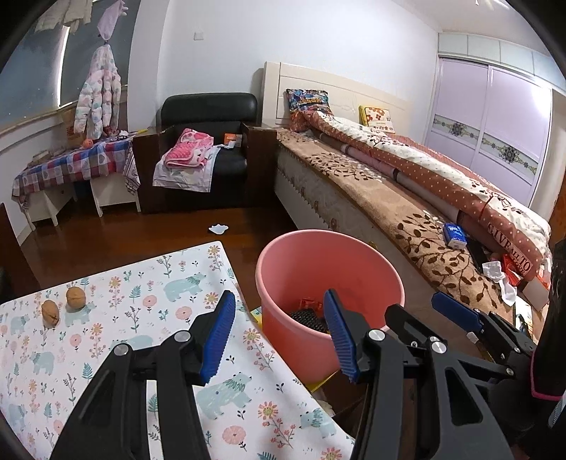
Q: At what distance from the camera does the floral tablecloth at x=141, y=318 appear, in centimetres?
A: It's about 23.7 cm away.
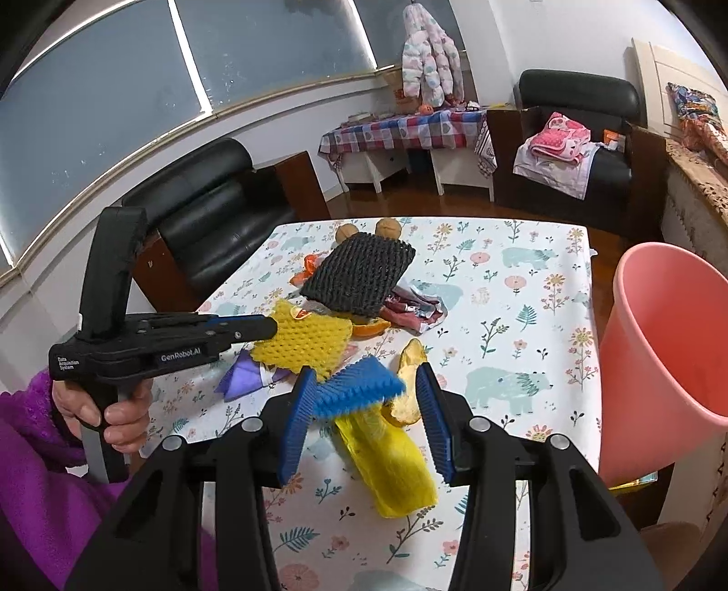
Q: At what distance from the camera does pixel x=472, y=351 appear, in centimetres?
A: It's about 21.8 cm away.
